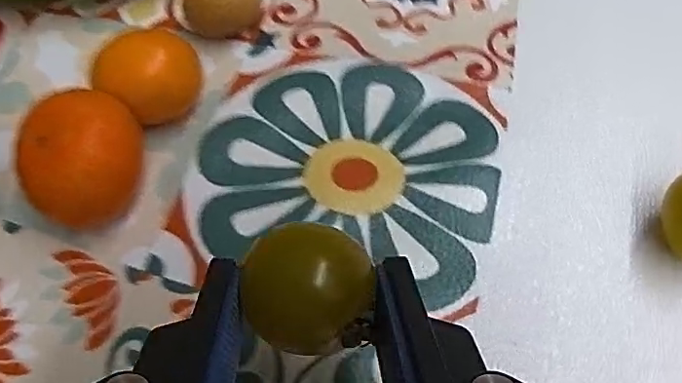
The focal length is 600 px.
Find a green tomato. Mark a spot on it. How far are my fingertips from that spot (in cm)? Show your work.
Where the fingertips would meet: at (313, 278), depth ≈ 12.9 cm
Green tomato: at (307, 279), depth ≈ 10.7 cm
Ahead = object depth - fingertip depth = 10.7 - 12.9 = -2.2 cm
Right of the fingertips ≈ -0.1 cm
Down from the fingertips ≈ -0.6 cm
Total distance = sqrt(ahead^2 + right^2 + down^2) = sqrt((-2.2)^2 + (-0.1)^2 + (-0.6)^2) = 2.3 cm
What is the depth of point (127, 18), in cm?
23.0
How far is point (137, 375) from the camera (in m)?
0.08
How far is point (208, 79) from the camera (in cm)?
20.7
